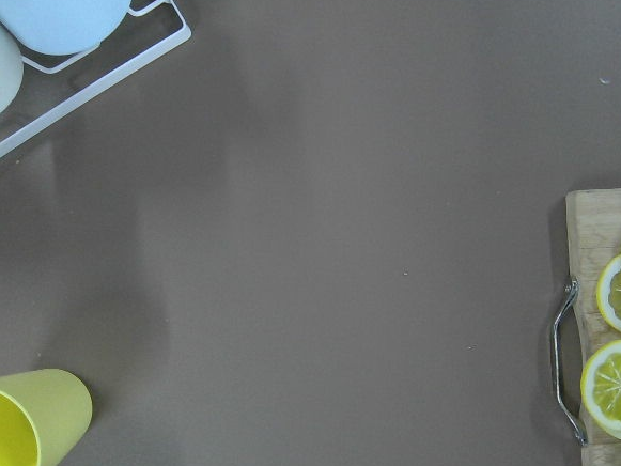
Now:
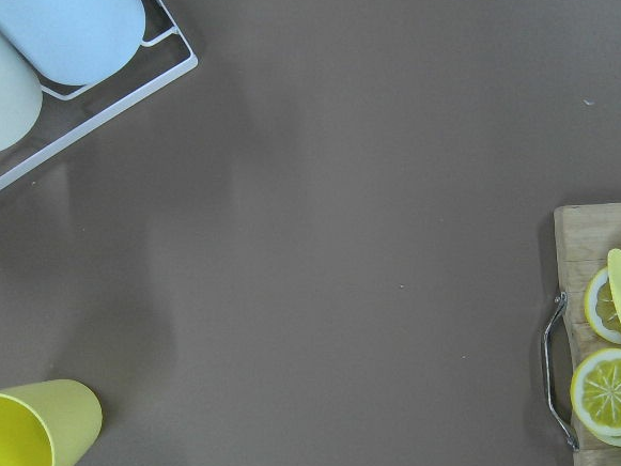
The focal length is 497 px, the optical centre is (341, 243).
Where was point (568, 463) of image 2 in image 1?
[575, 458]
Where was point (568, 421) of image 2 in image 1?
[576, 415]
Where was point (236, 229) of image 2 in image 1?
[232, 212]
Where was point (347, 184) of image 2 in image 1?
[349, 166]
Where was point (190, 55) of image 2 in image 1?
[183, 26]
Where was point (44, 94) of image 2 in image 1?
[25, 66]
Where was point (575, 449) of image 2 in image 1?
[584, 443]
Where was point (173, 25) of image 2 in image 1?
out of view
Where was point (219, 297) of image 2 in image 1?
[214, 284]
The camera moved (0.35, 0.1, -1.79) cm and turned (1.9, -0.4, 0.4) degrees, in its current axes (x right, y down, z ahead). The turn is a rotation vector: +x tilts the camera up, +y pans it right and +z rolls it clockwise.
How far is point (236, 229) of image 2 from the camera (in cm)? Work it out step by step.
Same point in image 1: (232, 212)
Lens distortion: small
With the camera's turn undone = (232, 212) rotated by (-1.9, 0.4, -0.4) degrees = (236, 229)
Parallax in x = 236 - 236 = 0 px, too small to triangulate
Depth by eye: about 37.4 cm
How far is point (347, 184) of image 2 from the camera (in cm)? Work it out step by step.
Same point in image 1: (349, 166)
Lens distortion: small
With the camera's turn undone = (349, 166) rotated by (-1.9, 0.4, -0.4) degrees = (352, 183)
Parallax in x = 352 - 347 = 5 px, too small to triangulate
Depth by eye: about 37.6 cm
